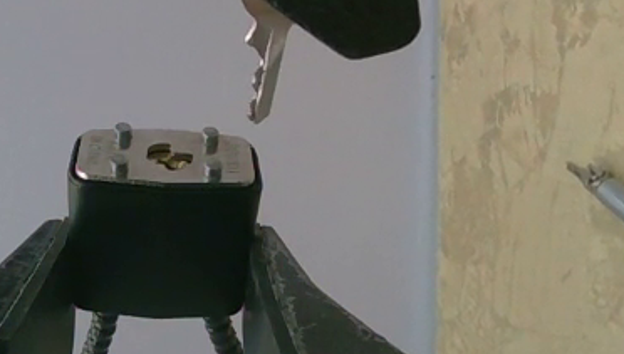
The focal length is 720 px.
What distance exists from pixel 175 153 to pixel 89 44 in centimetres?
61.3

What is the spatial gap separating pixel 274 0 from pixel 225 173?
0.104 ft

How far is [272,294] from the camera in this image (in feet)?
0.34

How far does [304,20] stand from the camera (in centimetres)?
10.8

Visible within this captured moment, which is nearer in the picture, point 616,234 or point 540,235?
point 616,234

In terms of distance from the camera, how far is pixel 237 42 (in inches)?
29.73

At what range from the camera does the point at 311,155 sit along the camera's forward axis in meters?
0.80

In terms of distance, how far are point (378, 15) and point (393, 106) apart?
2.408 feet

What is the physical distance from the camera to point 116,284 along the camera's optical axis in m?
0.13

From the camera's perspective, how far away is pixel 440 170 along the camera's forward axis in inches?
32.36

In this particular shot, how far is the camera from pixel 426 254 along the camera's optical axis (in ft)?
2.79

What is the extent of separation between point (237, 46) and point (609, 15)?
1.143 feet

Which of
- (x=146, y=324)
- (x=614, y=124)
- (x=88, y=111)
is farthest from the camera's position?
(x=146, y=324)

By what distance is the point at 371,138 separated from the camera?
0.83 m

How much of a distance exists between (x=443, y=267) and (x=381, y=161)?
0.433 ft

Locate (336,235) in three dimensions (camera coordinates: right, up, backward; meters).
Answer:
(0.024, -0.064, -0.822)

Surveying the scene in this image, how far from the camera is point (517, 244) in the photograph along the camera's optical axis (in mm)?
712

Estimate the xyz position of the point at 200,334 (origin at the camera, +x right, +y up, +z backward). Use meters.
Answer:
(-0.120, -0.166, -0.766)

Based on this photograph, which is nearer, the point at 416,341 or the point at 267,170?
the point at 267,170

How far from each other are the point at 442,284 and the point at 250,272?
73.2 cm

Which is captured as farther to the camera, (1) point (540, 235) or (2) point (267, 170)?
(2) point (267, 170)

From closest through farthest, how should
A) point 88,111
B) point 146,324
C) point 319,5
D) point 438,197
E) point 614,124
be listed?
1. point 319,5
2. point 614,124
3. point 88,111
4. point 146,324
5. point 438,197

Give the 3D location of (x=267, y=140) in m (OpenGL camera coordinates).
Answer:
(-0.050, 0.040, -0.780)
